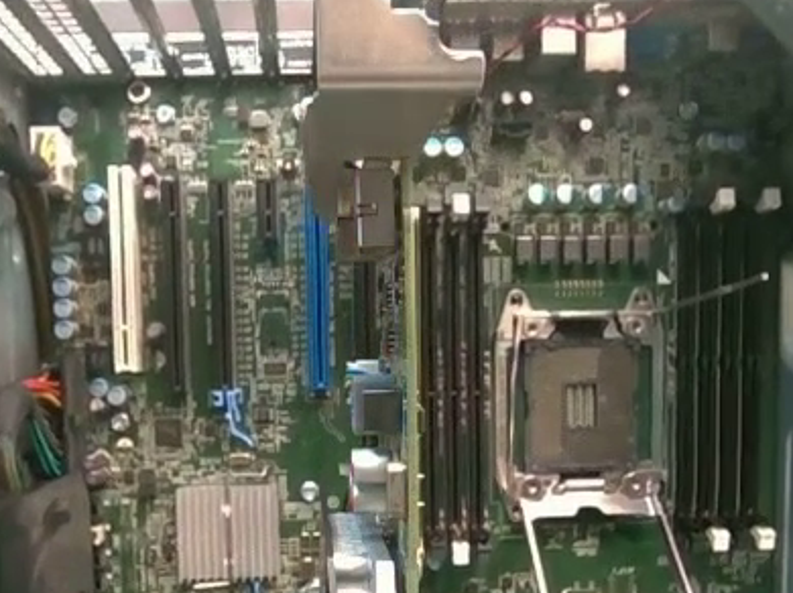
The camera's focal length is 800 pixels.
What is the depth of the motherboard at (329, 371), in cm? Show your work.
True size ~ 31.1 cm
Opposite edges: (67, 377), (774, 363)
Apparent size = sqrt((774 - 67)**2 + (377 - 363)**2) = 707 px
Distance = focal length * true size / apparent size = 800 * 31.1 / 707 = 35.2 cm
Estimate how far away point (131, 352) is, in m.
0.337
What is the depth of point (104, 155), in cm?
34.3
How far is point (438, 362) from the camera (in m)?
0.351
